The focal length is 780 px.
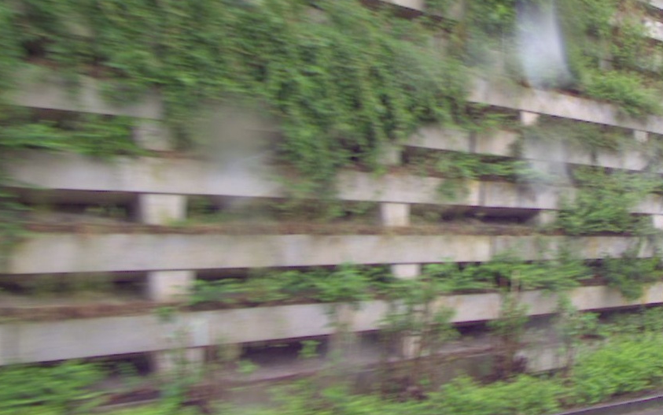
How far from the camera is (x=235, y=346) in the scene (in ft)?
19.7

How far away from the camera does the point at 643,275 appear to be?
9.29 metres

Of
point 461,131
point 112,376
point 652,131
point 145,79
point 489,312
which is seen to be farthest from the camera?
point 652,131

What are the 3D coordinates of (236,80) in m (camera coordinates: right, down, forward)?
(-0.78, -1.03, 6.89)

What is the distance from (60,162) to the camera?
19.6ft

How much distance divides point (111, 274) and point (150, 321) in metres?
0.53

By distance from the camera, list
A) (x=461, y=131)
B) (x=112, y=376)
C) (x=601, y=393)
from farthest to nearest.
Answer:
(x=461, y=131) > (x=601, y=393) > (x=112, y=376)

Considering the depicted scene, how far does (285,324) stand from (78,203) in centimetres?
185

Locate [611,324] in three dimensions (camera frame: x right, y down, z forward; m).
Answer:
(3.46, 1.38, 9.26)

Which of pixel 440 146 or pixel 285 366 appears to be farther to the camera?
pixel 440 146

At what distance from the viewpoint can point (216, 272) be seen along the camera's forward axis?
670cm

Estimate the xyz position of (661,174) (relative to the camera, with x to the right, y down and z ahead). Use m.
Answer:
(4.69, -0.47, 10.70)

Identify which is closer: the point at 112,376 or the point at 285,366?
the point at 112,376

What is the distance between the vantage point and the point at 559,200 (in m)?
9.20

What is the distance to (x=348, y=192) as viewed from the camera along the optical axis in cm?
740

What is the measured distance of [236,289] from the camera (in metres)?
6.68

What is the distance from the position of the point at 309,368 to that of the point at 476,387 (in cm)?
149

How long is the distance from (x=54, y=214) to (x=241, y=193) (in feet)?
4.77

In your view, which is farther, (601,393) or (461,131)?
(461,131)

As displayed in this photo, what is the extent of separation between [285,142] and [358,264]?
4.55 feet

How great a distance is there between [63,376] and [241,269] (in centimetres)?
167

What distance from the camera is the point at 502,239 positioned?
27.6 ft

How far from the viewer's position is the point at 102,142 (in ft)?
20.3
